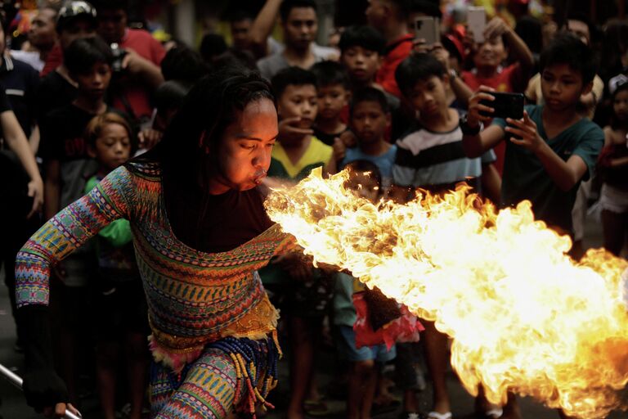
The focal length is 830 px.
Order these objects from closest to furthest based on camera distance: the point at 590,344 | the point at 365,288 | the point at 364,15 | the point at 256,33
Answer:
the point at 590,344, the point at 365,288, the point at 256,33, the point at 364,15

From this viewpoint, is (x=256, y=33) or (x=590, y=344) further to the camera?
(x=256, y=33)

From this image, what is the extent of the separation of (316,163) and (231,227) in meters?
1.98

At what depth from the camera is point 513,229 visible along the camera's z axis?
349cm

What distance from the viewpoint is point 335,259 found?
10.6 ft

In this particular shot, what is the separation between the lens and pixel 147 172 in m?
3.18

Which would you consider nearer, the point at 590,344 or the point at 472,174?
the point at 590,344

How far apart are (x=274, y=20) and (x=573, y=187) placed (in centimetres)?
326

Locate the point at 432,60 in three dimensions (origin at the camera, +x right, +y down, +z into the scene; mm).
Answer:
(785, -984, 5480)

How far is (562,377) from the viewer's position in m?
3.20

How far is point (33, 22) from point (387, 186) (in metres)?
4.46

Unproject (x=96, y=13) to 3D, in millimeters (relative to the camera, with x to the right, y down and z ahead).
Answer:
(-1793, -1617, 6863)

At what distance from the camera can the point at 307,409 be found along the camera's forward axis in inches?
209

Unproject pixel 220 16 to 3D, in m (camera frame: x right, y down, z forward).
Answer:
(-2.72, -5.60, 24.17)

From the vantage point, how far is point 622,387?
335 centimetres

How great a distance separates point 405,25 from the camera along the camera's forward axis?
22.9ft

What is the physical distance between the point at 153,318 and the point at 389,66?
3.95 m

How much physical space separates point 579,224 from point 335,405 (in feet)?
7.68

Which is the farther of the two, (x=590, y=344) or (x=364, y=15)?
(x=364, y=15)

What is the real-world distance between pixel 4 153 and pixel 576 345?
376cm

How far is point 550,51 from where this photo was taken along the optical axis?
4781mm

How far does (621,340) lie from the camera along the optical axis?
10.6 ft

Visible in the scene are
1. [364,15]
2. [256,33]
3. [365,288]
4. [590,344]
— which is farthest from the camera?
[364,15]
